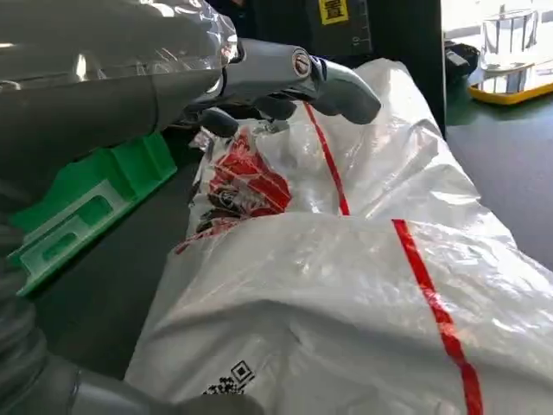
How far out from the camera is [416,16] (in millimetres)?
234

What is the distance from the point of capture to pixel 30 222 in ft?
1.052

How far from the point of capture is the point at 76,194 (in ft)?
1.162

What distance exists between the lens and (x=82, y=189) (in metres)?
0.360

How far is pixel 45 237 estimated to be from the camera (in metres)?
0.331

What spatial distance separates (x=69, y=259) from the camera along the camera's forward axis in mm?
346

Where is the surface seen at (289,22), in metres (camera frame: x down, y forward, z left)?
(-0.136, 0.271, -0.010)

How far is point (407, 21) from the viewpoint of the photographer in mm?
238

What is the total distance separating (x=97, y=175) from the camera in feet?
1.218

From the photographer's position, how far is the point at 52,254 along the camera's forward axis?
0.334 meters
